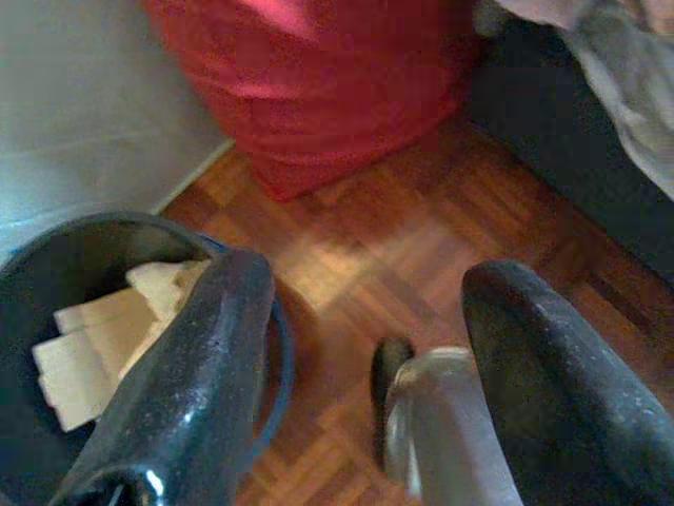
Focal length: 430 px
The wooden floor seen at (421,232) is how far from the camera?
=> Approximately 70.4 cm
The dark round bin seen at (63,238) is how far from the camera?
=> Approximately 43.0 cm
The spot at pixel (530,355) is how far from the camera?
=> Approximately 7.1 cm
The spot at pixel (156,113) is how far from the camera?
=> Approximately 55.0 cm
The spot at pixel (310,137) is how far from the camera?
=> Approximately 58.5 cm
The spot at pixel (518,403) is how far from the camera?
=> Approximately 7.5 cm
